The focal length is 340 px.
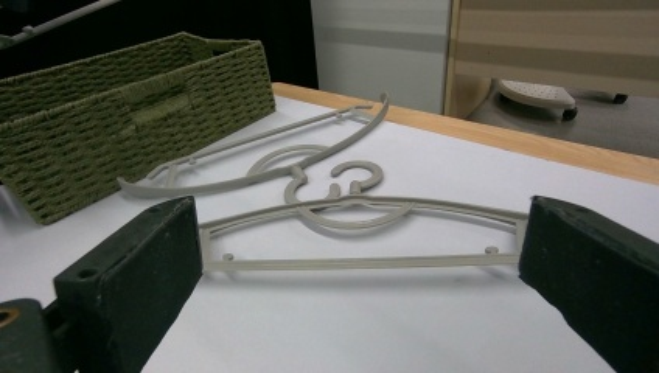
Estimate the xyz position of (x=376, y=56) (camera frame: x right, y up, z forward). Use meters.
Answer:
(0.227, 0.614, 1.599)

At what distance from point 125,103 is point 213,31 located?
106.9cm

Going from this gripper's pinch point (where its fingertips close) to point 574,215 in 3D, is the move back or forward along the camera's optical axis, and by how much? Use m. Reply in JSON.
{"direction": "back", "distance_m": 0.033}

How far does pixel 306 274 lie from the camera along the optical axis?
296 mm

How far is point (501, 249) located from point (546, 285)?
23.2cm

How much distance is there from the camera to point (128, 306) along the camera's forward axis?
6.3cm

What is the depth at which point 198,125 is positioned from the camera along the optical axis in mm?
500

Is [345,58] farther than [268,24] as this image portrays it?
Yes

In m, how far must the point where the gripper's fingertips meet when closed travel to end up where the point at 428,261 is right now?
0.19

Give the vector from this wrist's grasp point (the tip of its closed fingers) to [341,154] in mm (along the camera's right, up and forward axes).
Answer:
(8, 49, 342)

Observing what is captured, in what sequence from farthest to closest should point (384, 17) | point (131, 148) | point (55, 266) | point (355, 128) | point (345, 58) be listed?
point (345, 58)
point (384, 17)
point (355, 128)
point (131, 148)
point (55, 266)

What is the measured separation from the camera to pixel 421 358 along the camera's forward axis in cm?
22.6

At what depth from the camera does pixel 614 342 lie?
0.223ft

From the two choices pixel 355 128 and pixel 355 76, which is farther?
pixel 355 76

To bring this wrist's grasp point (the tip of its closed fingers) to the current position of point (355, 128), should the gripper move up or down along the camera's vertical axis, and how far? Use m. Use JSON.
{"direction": "up", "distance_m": 0.094}

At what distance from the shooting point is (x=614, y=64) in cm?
110.5

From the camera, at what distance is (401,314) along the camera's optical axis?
10.00 inches

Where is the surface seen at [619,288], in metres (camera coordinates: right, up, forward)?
(0.057, -0.020, 0.066)

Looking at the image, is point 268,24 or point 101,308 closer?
point 101,308

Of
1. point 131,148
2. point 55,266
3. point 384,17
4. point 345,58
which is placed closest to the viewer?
point 55,266

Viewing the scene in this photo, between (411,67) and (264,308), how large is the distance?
1.48m

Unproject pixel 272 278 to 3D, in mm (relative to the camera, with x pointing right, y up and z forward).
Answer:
(-49, -81, 296)

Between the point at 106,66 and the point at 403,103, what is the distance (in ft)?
4.30

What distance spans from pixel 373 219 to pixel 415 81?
4.510 feet

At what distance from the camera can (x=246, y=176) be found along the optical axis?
0.42m

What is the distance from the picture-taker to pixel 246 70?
53.5 cm

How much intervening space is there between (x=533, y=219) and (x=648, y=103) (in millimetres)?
2247
